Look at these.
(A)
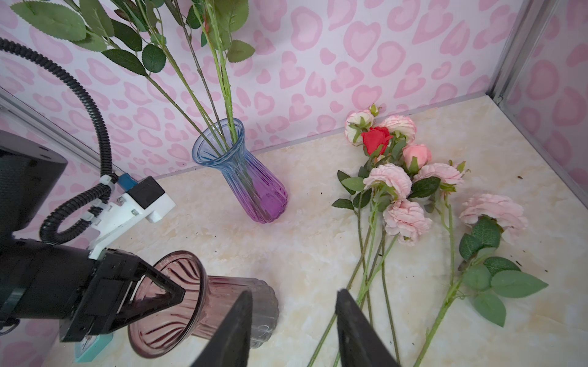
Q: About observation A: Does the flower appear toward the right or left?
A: right
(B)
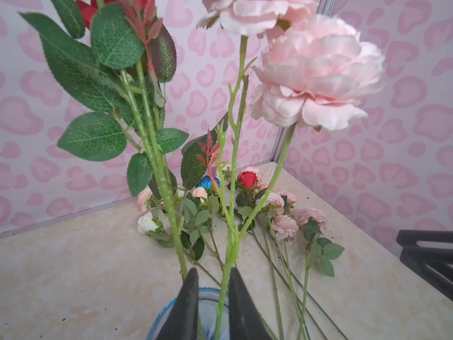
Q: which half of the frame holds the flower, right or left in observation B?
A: right
